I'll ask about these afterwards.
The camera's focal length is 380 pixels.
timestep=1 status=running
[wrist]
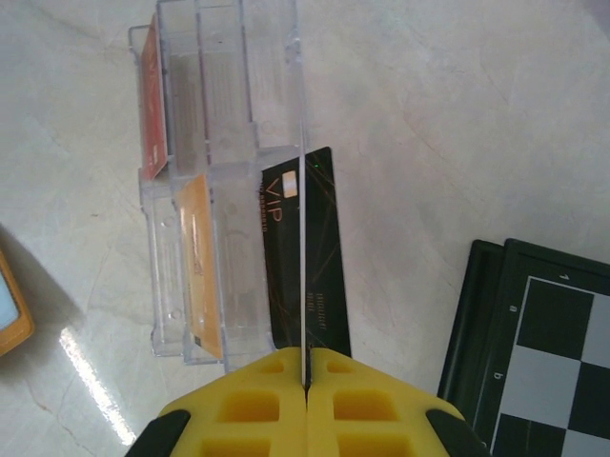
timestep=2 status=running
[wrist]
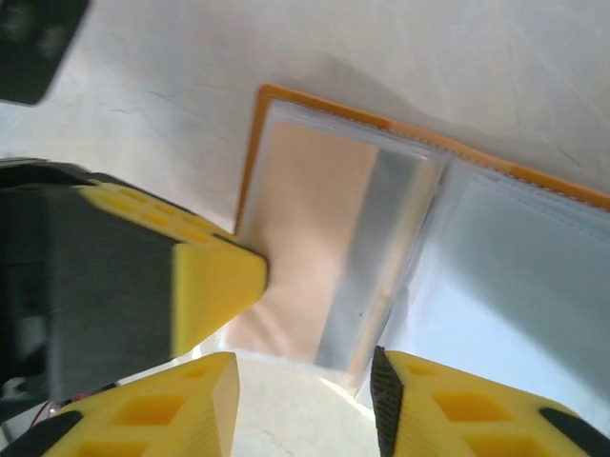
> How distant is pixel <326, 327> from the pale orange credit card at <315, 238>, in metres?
0.036
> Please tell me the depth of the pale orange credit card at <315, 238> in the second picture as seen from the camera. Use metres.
0.140
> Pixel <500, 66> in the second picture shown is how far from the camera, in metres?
0.104
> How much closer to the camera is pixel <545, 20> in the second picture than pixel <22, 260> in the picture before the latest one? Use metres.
0.149
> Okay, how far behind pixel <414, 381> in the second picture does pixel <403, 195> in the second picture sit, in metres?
0.047
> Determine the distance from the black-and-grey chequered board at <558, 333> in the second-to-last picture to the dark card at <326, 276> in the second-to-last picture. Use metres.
0.164
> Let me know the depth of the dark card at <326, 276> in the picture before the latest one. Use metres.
0.140
